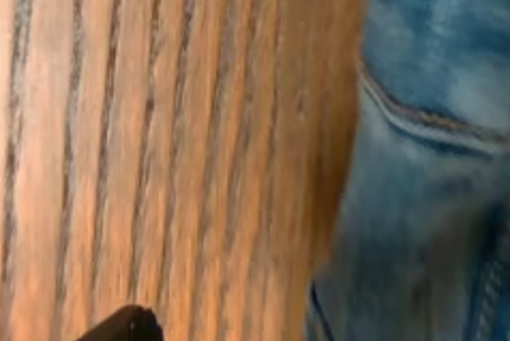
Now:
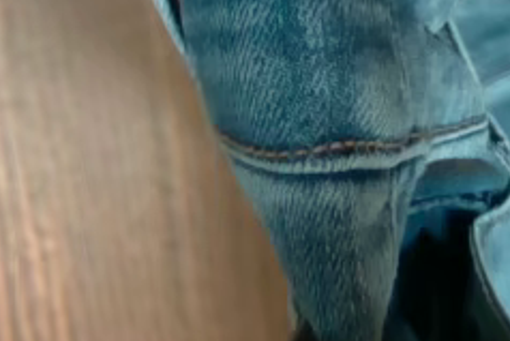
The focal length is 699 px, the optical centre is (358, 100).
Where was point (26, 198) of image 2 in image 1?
out of view
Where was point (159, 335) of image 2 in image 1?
out of view
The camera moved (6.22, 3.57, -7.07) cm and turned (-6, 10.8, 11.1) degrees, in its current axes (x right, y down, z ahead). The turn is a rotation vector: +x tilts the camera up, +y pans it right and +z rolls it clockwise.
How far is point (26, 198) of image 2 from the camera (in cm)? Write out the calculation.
Same point in image 1: out of view, so can't triangulate
Depth ≈ 21.8 cm
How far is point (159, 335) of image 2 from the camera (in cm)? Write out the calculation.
Same point in image 1: out of view, so can't triangulate
Depth ≈ 24.5 cm
